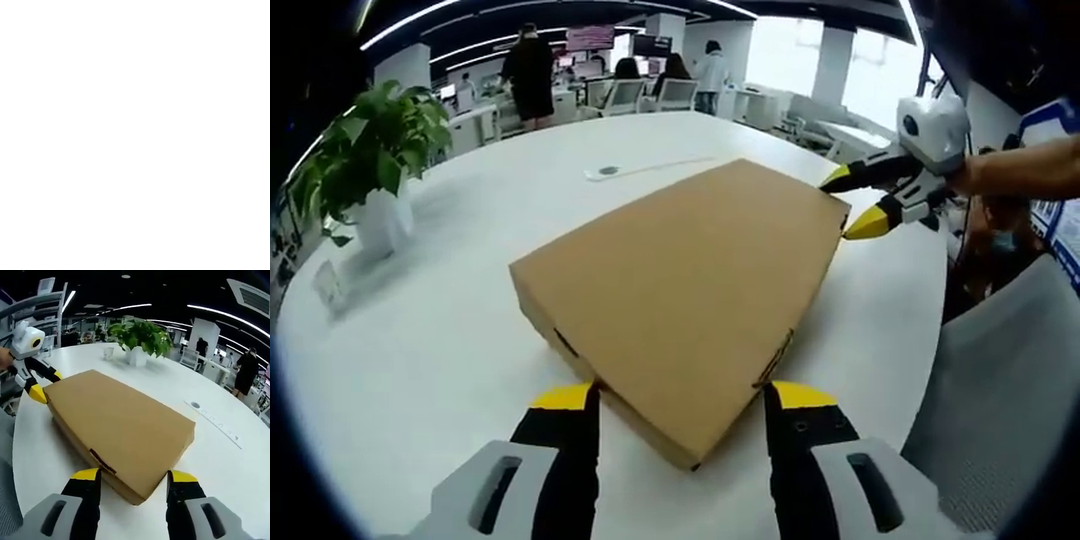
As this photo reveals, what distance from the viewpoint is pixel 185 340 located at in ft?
16.145

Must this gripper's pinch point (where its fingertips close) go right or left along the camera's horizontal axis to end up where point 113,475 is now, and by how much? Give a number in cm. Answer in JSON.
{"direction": "left", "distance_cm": 2.9}

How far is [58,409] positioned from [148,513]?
220 millimetres

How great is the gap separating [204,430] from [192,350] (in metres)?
3.171

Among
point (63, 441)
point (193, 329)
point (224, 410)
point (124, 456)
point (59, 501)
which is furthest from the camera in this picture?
point (193, 329)

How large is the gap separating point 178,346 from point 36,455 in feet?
20.216

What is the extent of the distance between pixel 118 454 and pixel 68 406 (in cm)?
11.4

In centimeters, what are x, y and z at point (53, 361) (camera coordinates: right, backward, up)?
(-59.0, -68.4, 33.4)

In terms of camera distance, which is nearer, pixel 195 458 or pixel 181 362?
pixel 195 458

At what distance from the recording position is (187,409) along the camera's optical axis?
393 mm

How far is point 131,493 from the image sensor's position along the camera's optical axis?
9.2 cm

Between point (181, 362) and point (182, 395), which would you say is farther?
point (181, 362)

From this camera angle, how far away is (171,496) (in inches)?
2.60

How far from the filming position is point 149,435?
0.138m

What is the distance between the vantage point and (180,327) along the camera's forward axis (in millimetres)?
4847

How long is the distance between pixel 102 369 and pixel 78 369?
0.130 meters

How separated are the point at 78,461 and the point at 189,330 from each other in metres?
6.497

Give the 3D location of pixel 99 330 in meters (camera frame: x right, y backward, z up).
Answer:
(-1.856, -5.260, 4.029)

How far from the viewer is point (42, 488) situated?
0.394 ft

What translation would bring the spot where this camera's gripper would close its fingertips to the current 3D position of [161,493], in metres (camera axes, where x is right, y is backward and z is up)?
(0.039, -0.037, -0.087)

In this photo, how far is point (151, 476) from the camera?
0.096 m

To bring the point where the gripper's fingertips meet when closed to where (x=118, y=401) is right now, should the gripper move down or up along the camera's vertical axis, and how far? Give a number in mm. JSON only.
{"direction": "up", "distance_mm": 70}

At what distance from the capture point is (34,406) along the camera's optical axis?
0.285 metres

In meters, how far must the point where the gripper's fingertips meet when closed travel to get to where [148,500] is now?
0.096

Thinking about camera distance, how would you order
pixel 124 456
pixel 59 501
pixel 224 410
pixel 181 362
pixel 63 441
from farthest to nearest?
pixel 181 362 → pixel 224 410 → pixel 63 441 → pixel 124 456 → pixel 59 501

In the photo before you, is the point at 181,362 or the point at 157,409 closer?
the point at 157,409

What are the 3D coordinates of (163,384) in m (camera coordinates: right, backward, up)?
(0.134, -0.536, 0.096)
